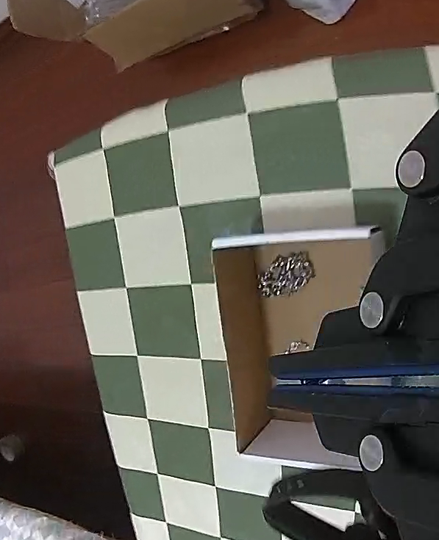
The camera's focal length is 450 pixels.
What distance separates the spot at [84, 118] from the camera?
approximately 101.8 centimetres
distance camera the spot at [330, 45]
approximately 74.1 centimetres
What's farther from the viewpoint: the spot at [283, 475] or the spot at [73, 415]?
the spot at [73, 415]
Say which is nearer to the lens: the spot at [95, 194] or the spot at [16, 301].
the spot at [95, 194]
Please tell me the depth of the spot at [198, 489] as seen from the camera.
approximately 47.0 centimetres
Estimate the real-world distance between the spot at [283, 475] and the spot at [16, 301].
approximately 105.2 centimetres
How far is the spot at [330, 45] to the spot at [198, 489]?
approximately 75.3 centimetres
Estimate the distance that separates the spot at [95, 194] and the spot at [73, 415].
approximately 92.8 centimetres
